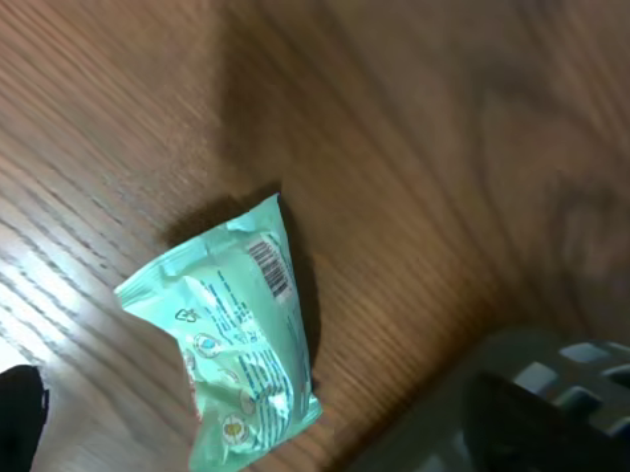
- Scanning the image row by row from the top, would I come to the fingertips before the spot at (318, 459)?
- Yes.
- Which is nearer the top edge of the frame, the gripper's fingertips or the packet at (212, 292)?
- The packet at (212, 292) is closer to the top edge than the gripper's fingertips.
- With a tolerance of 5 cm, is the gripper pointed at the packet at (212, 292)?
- Yes.
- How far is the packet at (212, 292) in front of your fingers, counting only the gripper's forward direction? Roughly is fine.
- That'd be 8 cm.
